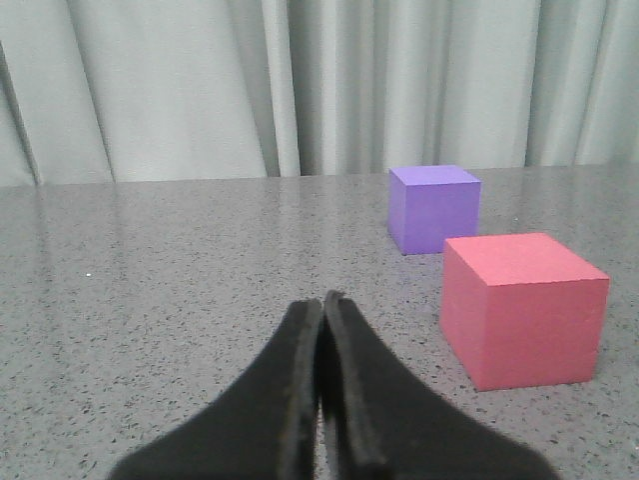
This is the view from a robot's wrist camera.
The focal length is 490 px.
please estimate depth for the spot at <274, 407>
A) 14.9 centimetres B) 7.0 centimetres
B) 7.0 centimetres
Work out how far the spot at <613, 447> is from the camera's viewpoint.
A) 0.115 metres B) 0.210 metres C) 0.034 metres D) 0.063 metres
B) 0.210 metres
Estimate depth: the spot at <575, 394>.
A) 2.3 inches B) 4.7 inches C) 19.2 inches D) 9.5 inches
D) 9.5 inches
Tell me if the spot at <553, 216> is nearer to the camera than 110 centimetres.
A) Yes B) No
A) Yes
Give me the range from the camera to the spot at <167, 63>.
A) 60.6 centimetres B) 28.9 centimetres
A) 60.6 centimetres
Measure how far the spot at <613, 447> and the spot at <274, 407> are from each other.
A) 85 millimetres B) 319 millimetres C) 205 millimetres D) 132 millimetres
C) 205 millimetres
